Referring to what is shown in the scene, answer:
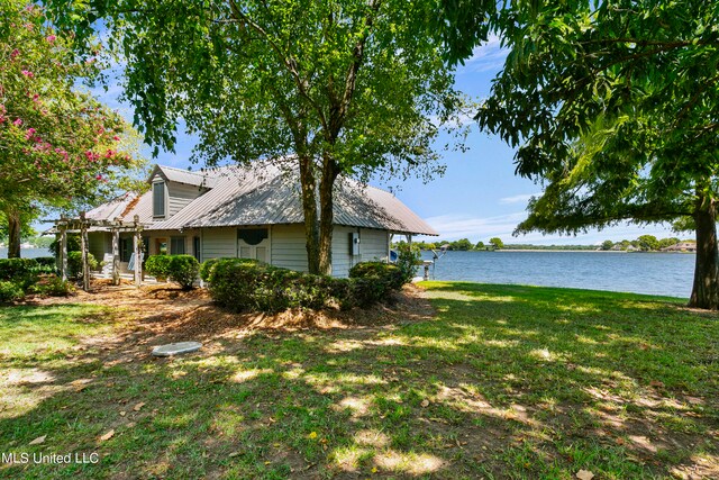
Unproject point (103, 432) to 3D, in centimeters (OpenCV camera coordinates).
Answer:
(-251, 189, 333)

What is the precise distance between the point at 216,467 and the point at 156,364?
3334 mm

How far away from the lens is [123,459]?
288cm

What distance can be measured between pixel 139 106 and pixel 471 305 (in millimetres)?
10106

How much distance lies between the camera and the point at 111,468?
277 centimetres

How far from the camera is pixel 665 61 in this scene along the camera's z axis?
3.63 m

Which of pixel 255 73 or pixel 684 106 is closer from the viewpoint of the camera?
pixel 684 106

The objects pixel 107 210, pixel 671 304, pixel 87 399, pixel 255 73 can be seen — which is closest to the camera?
pixel 87 399

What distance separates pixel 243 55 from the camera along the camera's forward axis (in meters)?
7.39

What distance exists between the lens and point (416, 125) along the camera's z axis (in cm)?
1008

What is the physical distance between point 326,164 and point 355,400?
681 centimetres

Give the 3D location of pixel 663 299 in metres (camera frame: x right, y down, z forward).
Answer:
(12.32, 2.41, 13.73)

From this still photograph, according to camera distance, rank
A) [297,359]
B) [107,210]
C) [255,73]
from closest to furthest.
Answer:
[297,359]
[255,73]
[107,210]

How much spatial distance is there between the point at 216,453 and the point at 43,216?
29959mm

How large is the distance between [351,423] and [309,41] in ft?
24.6

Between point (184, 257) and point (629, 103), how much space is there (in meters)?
14.5

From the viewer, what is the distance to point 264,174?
17.0 metres

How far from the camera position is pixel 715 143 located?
15.4 ft

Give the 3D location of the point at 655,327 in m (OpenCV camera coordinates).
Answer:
(6.93, 2.05, 7.93)

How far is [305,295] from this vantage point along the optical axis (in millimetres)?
8070

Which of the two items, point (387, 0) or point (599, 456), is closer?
point (599, 456)

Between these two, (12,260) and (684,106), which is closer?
(684,106)

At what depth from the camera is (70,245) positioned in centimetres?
2223
